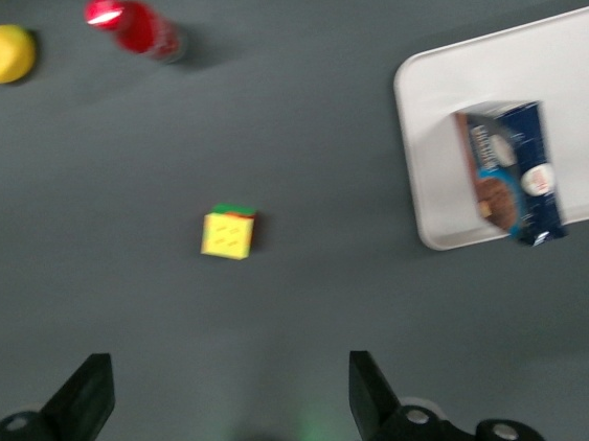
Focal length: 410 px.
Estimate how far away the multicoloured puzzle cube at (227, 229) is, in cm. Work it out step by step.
Real size ≈ 6.9 cm
Edge pixels: (223, 256), (231, 204)
Size in the image = sqrt((231 - 223)^2 + (256 - 204)^2) = 53 px
Depth = focal length * real size / size in the image = 410 * 6.9 / 53 = 53.4 cm
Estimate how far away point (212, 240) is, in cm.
51.2
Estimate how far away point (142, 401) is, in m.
0.630
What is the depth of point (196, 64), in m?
0.493
